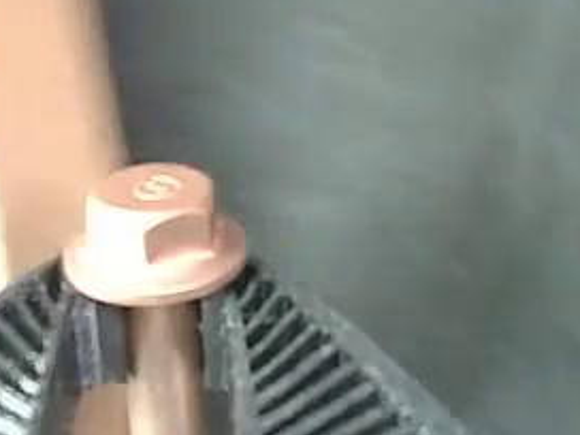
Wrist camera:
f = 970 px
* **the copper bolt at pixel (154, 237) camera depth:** 0.119 meters.
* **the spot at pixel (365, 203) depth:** 0.159 meters.
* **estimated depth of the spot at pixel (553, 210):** 0.150 meters.
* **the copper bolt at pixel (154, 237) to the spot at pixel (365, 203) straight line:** 0.049 meters.
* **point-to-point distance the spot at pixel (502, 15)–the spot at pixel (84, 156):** 0.075 meters.
